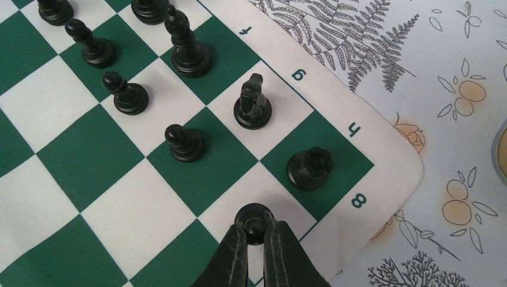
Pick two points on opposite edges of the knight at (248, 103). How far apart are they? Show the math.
True span ≈ 1.6 cm
Opposite edges: (233, 108), (267, 97)
Span in pixels = sqrt((267 - 233)^2 + (108 - 97)^2) = 36 px
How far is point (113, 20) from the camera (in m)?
0.136
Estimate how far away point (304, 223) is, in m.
0.111
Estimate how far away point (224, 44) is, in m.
0.132
